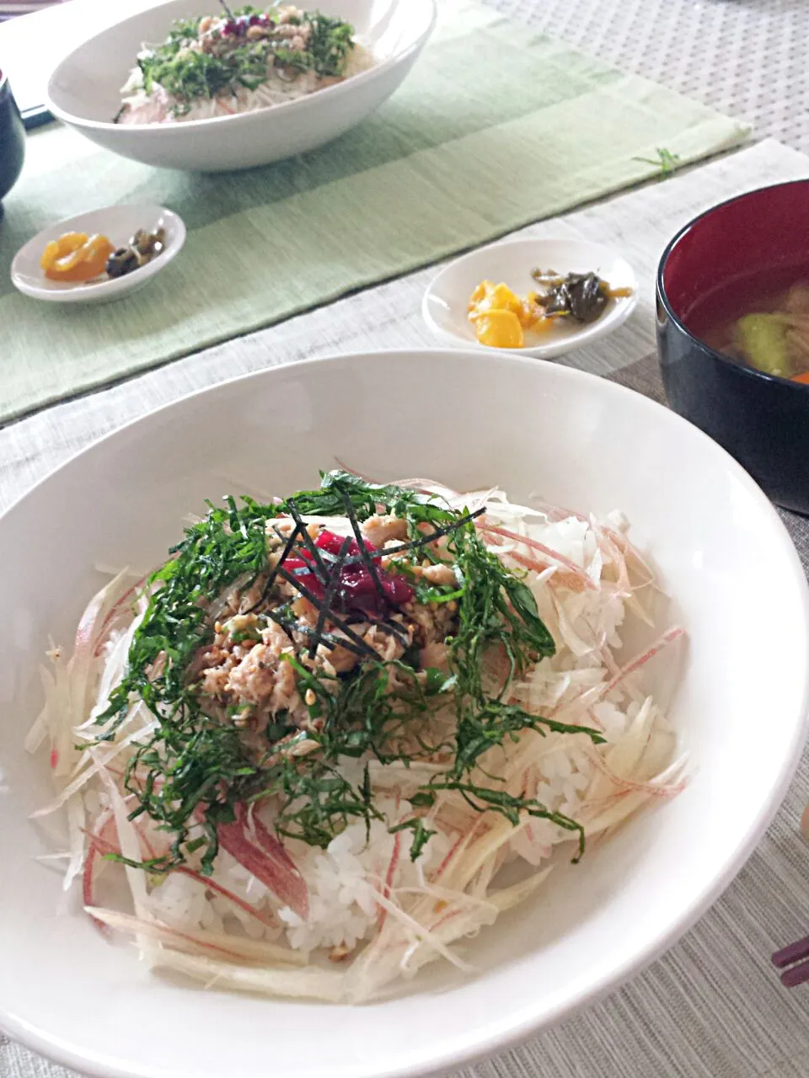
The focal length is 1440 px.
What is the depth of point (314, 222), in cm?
69.5
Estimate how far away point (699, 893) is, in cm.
32.0
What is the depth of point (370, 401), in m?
0.470
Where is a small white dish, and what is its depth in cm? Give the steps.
Position in the image: (521, 283)
Endpoints: (422, 302), (635, 283)
Size in pixels = √((635 − 422)² + (302 − 283)²) = 214 px
Physical size ≈ 8.8 cm
Depth = focal length × physical size / size in pixels = 1440 × 8.8 / 214 = 59.2 cm
